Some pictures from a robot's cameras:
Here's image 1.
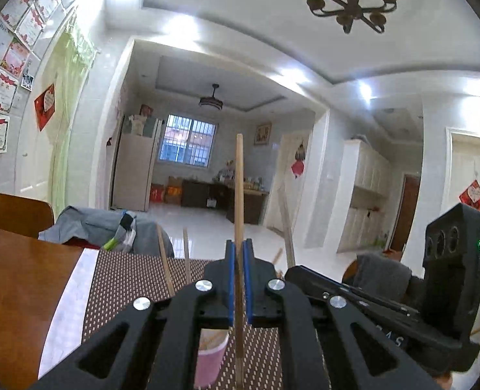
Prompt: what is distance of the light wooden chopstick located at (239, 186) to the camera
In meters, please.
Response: 0.15

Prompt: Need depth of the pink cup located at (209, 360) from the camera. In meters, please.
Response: 0.17

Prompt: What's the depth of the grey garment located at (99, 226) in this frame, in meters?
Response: 0.58

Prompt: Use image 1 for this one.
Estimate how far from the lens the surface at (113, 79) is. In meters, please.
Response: 1.53

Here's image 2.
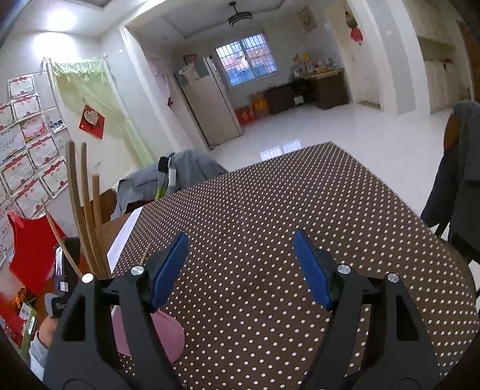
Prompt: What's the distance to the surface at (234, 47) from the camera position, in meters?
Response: 3.53

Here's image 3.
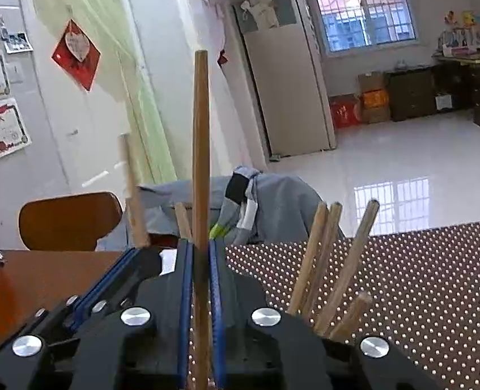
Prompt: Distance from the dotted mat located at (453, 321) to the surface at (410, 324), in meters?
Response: 0.05

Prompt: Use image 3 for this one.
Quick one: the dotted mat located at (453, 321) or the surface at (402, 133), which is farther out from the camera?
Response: surface at (402, 133)

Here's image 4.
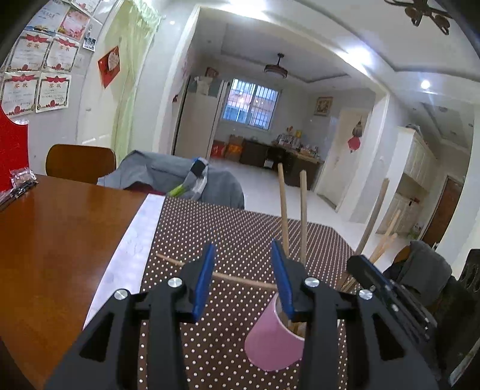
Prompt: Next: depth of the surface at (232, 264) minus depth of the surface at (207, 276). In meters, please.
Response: 0.25

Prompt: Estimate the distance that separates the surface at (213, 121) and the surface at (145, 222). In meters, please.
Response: 3.23

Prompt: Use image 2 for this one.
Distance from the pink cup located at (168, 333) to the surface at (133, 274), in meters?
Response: 0.15

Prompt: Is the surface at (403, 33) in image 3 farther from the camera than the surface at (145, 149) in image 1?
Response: yes

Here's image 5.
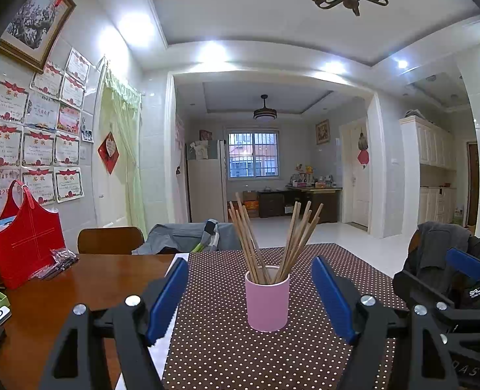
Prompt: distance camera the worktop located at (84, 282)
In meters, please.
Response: 0.44

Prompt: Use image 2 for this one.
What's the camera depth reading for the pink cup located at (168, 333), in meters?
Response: 0.14

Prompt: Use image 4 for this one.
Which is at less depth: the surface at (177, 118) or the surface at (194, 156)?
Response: surface at (177, 118)

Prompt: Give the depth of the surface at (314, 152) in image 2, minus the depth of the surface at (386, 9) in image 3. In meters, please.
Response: -3.28

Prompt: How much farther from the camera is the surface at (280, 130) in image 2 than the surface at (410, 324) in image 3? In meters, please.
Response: 2.58

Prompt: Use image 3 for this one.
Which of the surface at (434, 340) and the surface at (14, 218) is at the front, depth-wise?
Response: surface at (434, 340)

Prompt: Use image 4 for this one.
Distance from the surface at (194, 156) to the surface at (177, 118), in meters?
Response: 0.84

